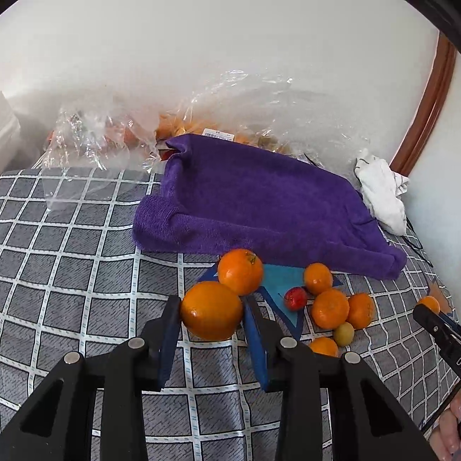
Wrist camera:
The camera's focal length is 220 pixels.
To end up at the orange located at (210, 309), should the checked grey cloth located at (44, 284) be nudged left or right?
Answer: right
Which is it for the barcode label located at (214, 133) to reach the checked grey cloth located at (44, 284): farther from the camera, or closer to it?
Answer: closer
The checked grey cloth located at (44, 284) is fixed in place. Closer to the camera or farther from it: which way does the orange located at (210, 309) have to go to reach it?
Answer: farther
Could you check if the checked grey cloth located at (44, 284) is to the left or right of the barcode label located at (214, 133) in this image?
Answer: left
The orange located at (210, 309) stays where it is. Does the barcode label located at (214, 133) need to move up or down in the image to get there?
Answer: down
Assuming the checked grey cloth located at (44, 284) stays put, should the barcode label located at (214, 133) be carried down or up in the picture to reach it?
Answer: down
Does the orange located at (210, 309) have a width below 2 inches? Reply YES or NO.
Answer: YES
